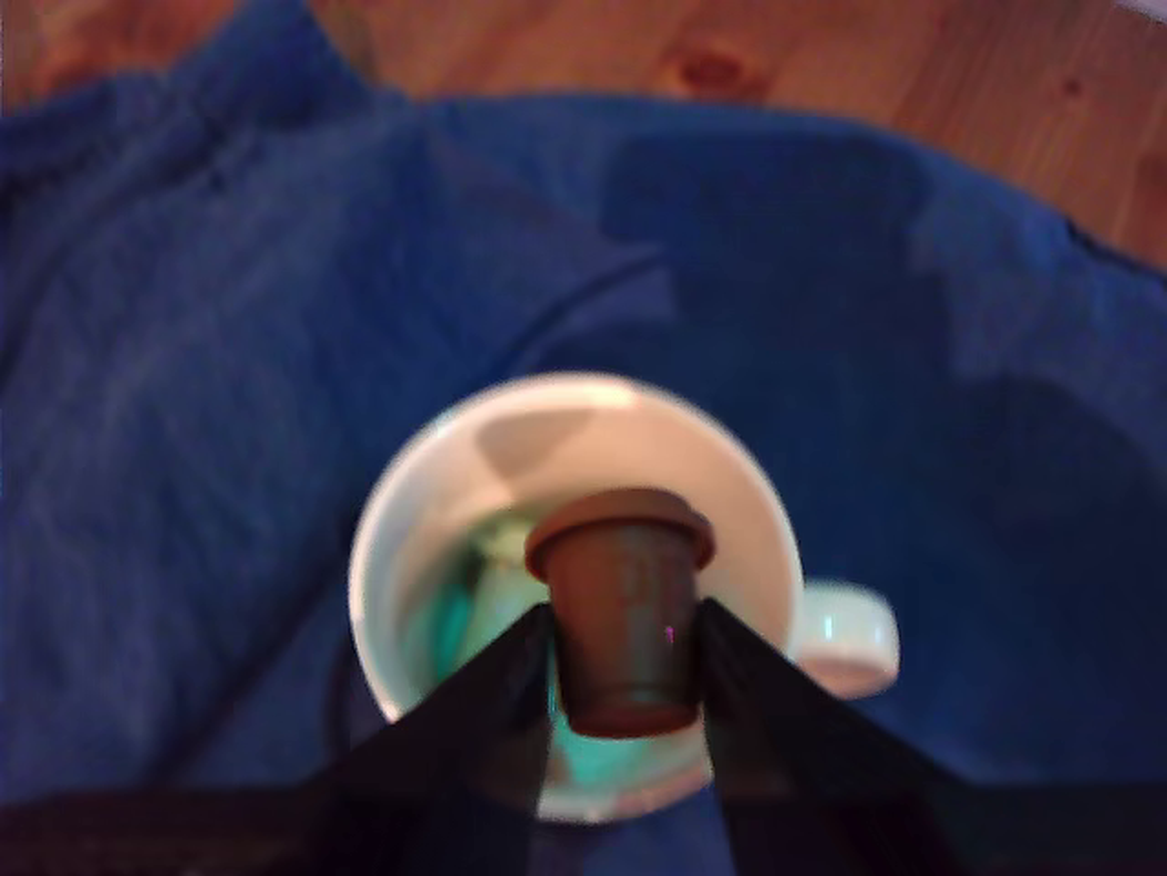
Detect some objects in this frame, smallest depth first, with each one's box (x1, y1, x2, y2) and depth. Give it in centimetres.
white mug: [348, 374, 899, 823], 16.8 cm
blue cloth: [0, 0, 1167, 801], 20.0 cm

